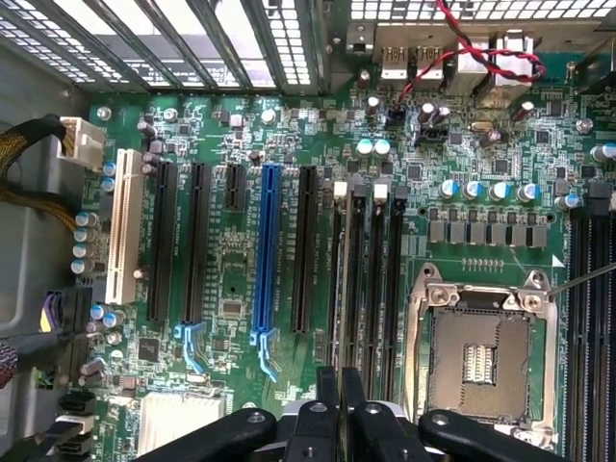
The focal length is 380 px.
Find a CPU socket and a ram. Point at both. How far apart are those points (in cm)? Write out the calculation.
CPU socket: at (478, 357), depth ≈ 19.9 cm
Ram: at (339, 290), depth ≈ 20.7 cm
Difference across the image ≈ 8.1 cm
Depth difference = 20.7 − 19.9 = 0.8 cm
Total distance = √(difference across the image² + depth difference²) = √(8.1² + 0.8²) = 8.1 cm
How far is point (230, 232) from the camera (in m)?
0.217
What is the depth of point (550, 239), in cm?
19.9
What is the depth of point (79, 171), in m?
0.224
